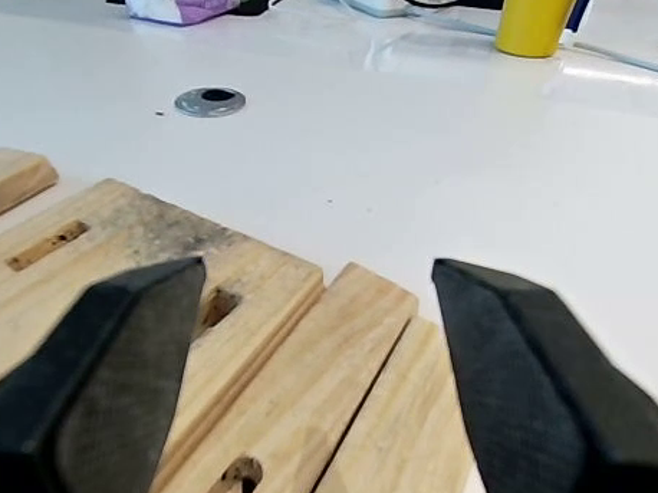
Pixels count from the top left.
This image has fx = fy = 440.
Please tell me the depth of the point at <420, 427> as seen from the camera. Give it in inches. ~5.2 inches
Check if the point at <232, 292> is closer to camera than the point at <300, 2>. Yep
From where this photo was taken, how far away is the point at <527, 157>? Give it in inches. ~12.4 inches
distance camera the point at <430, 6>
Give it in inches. ~25.5 inches
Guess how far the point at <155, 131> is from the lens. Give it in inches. ~12.6 inches
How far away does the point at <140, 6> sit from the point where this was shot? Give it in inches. ~22.1 inches
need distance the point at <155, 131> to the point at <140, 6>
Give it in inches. ~13.8 inches
